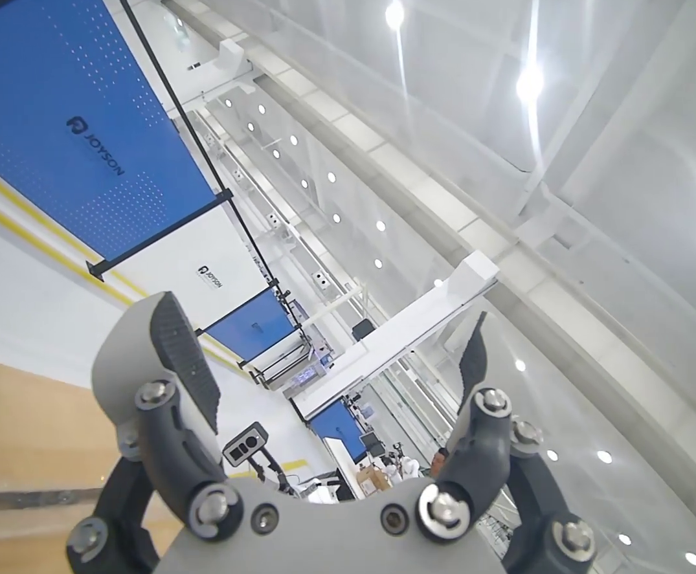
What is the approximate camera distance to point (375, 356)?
7055mm

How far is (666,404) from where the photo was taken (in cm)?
569.6

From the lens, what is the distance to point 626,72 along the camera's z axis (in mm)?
4406

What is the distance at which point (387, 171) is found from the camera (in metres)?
8.77

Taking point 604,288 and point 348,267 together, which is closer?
point 604,288

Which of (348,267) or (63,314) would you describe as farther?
(348,267)

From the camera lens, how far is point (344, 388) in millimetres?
6740

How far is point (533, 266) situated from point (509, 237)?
945 mm

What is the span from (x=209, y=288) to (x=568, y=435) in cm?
876.8

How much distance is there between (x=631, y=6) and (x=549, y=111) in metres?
2.00

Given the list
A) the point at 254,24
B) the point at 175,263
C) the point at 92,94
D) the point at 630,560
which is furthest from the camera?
the point at 254,24

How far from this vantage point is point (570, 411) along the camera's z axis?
286.06 inches

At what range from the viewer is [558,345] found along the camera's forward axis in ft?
23.92

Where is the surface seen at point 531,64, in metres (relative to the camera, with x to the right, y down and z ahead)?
(3.176, -3.865, 5.381)

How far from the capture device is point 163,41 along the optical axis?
9.87 meters

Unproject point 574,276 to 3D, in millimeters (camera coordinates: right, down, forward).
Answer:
(5234, -241, 7251)

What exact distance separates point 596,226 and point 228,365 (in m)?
7.52

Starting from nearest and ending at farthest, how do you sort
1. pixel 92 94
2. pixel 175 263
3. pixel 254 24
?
1. pixel 92 94
2. pixel 175 263
3. pixel 254 24

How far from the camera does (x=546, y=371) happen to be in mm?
7570

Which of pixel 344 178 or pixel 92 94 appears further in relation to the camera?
pixel 344 178

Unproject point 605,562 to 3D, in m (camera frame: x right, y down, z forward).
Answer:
(6.148, 6.510, 6.534)

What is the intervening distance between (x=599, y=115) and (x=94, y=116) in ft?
22.47

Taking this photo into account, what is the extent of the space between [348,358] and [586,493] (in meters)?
6.84
